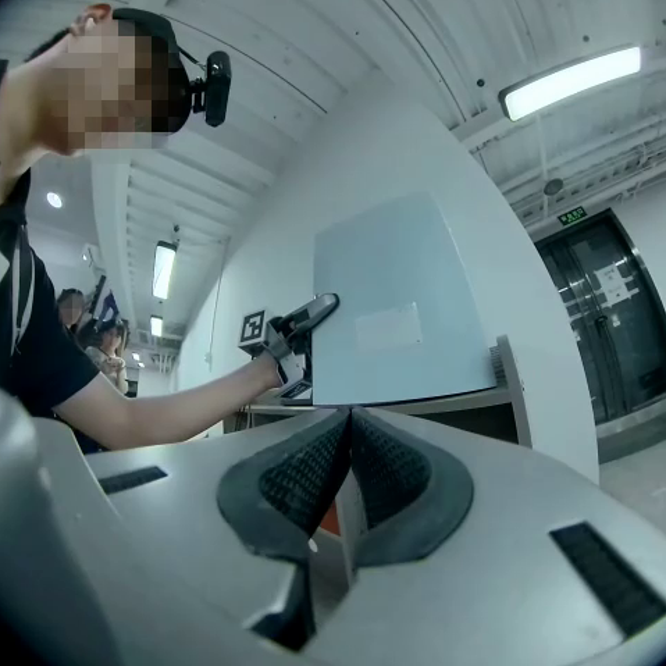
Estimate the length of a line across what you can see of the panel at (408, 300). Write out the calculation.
Physical size ≈ 22.2 cm
Opposite edges: (327, 318), (469, 287)
Apparent size = √((469 − 327)² + (318 − 287)²) = 145 px
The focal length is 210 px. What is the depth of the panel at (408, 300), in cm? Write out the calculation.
Depth = focal length × physical size / apparent size = 210 × 22.2 / 145 = 32.2 cm
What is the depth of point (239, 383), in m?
0.334
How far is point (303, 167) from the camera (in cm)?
101.5
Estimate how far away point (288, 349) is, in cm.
32.5
